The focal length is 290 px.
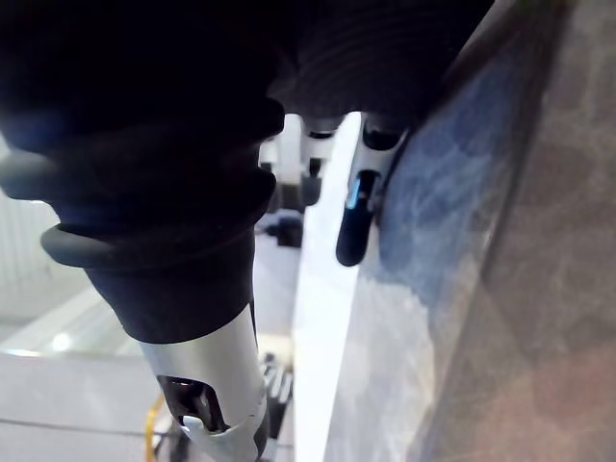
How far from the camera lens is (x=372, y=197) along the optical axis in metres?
0.124

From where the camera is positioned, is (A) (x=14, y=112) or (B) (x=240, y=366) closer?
(A) (x=14, y=112)

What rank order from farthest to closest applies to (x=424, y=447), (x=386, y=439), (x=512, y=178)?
(x=386, y=439)
(x=424, y=447)
(x=512, y=178)

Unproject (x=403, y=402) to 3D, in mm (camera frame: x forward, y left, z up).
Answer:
(102, -36, -56)

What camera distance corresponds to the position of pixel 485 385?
0.222 feet

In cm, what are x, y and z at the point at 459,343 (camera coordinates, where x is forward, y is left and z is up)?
(7.4, -4.0, -2.6)

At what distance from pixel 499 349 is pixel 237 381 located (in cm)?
6.3

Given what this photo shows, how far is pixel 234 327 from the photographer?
0.070 m

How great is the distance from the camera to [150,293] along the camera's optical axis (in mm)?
58

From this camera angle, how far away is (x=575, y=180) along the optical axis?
52 mm

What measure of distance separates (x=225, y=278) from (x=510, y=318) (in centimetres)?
6.1

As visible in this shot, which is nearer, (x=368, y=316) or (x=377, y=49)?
(x=377, y=49)

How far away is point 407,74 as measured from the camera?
7.3cm

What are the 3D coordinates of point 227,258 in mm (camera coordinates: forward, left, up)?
(61, 16, -3)

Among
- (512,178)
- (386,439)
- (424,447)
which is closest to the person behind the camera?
(512,178)

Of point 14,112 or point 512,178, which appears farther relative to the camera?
point 512,178

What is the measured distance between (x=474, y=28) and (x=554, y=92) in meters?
0.022

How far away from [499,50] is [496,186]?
3.0cm

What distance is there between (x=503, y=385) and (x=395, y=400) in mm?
53

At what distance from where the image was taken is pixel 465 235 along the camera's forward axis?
7.4cm

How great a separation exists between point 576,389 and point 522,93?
0.059 metres

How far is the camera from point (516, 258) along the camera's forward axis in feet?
0.197

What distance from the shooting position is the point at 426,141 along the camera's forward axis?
93 mm
